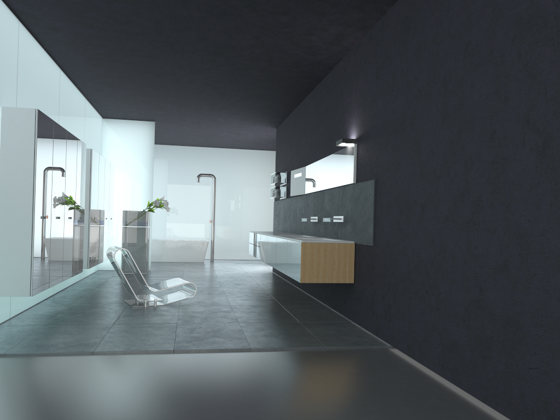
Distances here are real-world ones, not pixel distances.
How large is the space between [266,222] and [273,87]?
816cm

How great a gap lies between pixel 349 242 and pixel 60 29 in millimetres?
4763

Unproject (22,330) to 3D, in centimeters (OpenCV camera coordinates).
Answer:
(-294, 125, 554)

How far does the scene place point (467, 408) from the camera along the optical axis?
3.56m

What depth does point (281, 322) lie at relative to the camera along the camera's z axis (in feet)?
20.9

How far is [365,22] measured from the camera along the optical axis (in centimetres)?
593

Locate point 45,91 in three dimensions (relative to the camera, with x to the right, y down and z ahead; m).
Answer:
(-3.54, -1.96, 7.33)

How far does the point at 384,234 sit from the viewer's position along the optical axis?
552 centimetres

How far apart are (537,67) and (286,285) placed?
7488mm

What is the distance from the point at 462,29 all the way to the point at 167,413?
12.4ft

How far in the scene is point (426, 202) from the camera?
456 cm

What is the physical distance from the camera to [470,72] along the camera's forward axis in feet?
12.8

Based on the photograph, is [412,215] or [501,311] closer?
[501,311]

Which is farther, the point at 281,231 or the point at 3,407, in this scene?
the point at 281,231

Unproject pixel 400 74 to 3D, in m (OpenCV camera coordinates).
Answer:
(1.30, -1.58, 5.23)

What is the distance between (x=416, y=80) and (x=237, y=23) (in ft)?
8.24

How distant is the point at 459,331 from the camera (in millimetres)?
3959

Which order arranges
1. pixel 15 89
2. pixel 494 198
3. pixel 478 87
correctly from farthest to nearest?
pixel 15 89, pixel 478 87, pixel 494 198

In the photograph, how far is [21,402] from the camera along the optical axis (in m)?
3.44

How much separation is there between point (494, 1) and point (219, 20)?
3455 millimetres

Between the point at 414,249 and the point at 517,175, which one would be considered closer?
the point at 517,175

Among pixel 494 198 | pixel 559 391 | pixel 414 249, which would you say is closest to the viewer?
pixel 559 391

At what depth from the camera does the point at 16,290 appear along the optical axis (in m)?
5.67
